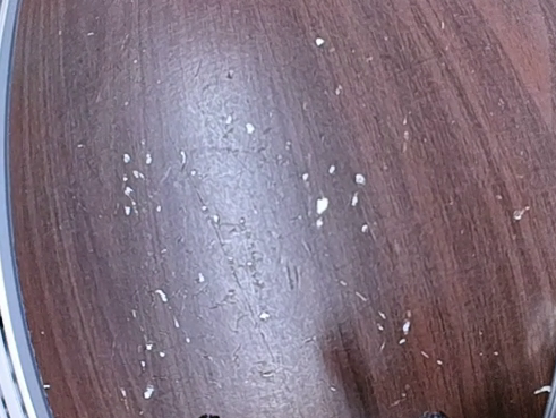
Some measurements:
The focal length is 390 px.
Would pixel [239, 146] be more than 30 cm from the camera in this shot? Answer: no
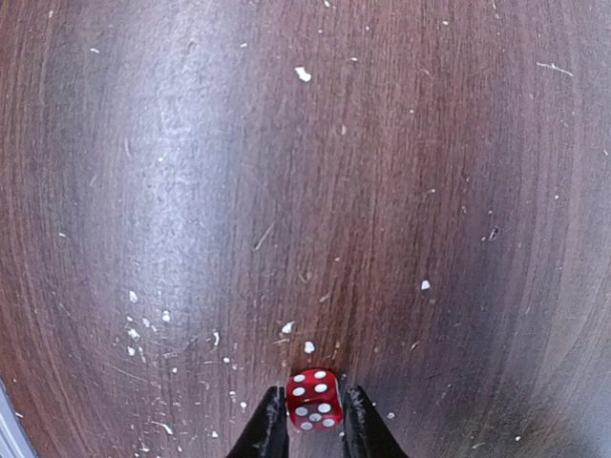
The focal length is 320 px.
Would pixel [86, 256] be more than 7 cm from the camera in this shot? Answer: yes
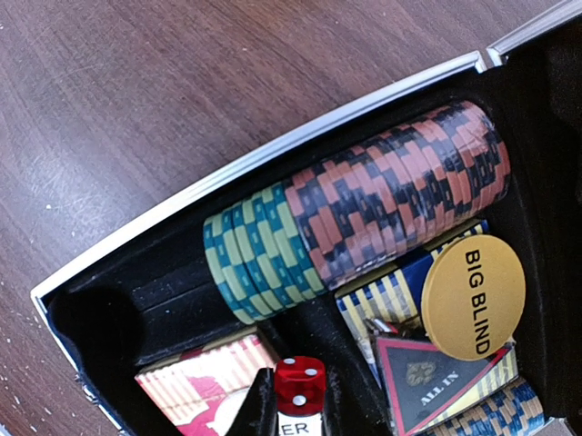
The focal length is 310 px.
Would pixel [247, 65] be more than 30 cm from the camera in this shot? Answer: no
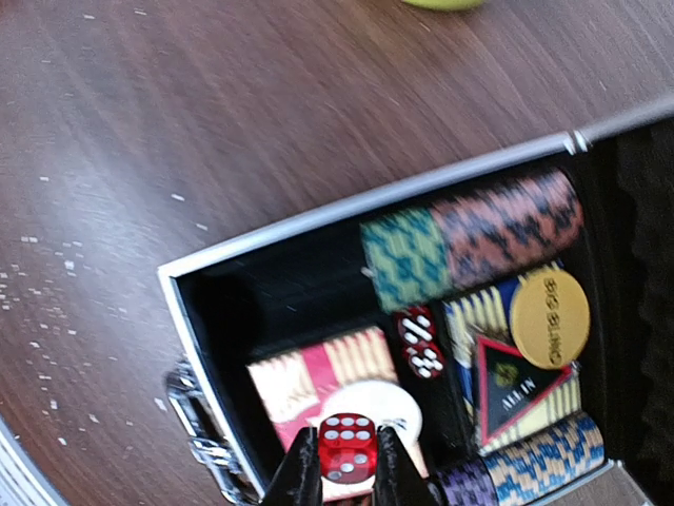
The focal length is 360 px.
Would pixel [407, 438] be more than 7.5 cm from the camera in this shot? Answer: yes
